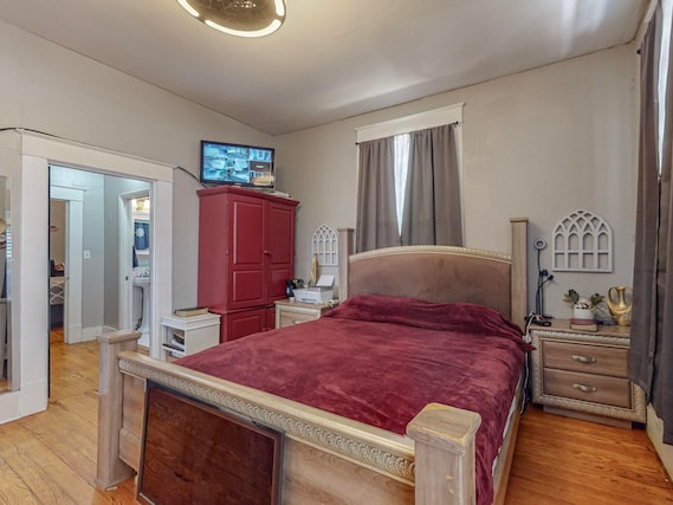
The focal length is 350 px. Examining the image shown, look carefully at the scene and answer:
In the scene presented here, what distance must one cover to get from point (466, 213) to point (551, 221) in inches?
26.3

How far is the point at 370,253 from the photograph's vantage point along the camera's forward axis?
3425 mm

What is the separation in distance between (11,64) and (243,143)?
2.14 m

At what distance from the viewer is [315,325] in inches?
105

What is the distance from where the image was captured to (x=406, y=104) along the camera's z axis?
142 inches

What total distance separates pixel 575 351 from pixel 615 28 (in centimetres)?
227

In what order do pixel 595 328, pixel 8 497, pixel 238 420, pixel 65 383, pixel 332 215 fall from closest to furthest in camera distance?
pixel 238 420 < pixel 8 497 < pixel 595 328 < pixel 65 383 < pixel 332 215

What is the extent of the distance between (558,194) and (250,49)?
2.71 m

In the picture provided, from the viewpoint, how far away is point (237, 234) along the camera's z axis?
348cm

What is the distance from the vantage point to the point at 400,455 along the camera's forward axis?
2.88 feet

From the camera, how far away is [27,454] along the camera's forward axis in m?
1.95

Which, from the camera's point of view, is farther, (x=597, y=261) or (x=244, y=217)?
(x=244, y=217)

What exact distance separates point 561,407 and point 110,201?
18.2 feet

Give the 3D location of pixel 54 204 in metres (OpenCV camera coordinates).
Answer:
(-3.85, -0.66, 4.57)

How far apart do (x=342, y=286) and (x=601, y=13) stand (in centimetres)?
282

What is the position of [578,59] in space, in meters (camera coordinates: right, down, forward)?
(1.92, -1.53, 2.84)

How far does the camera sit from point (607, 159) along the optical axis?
8.96ft

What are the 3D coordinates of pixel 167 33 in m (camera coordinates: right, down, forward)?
(-1.22, -1.58, 2.45)

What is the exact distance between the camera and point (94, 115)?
9.22ft

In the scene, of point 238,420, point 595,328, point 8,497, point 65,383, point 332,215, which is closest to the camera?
point 238,420

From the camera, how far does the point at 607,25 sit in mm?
2462

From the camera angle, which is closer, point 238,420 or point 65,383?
point 238,420

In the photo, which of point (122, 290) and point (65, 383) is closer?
point (65, 383)
